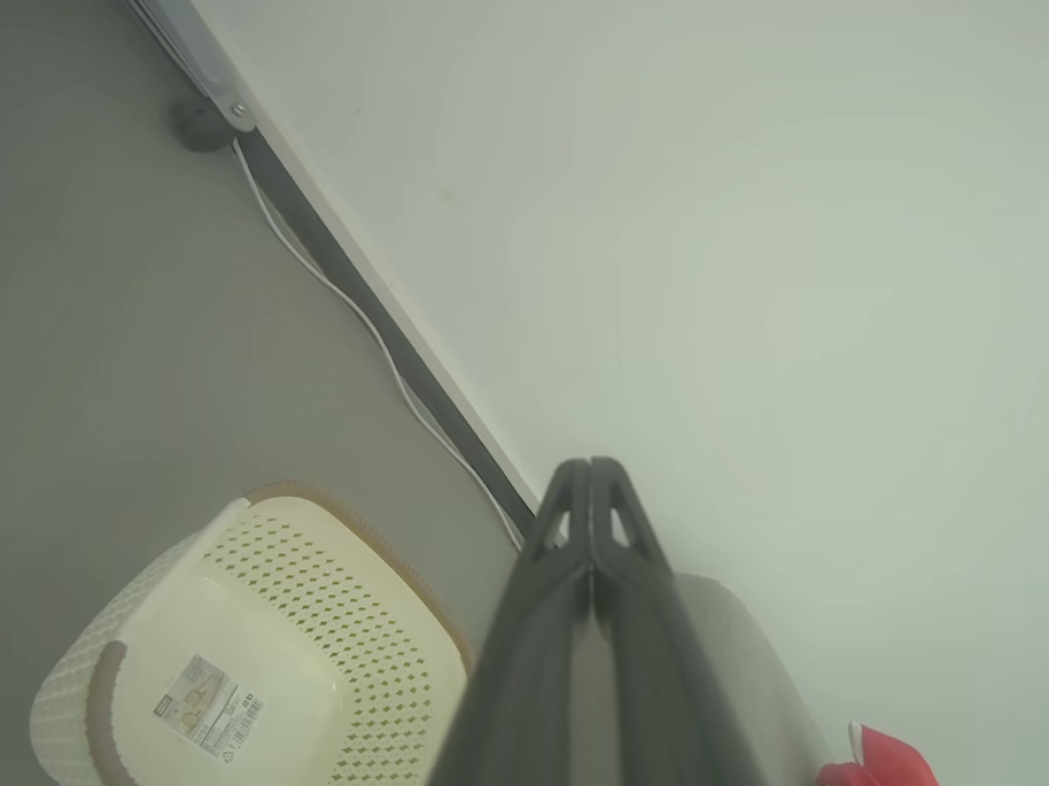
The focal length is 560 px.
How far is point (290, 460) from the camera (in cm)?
63.2
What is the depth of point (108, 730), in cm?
27.6
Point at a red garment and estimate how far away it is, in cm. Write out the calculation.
Pixel: (887, 785)
Edge pixels: (818, 774), (932, 774)
Size in pixels = 932 - 818 = 114 px
Real size ≈ 12.6 cm
Depth = focal length × real size / size in pixels = 560 × 12.6 / 114 = 61.9 cm
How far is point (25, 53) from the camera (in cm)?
49.0
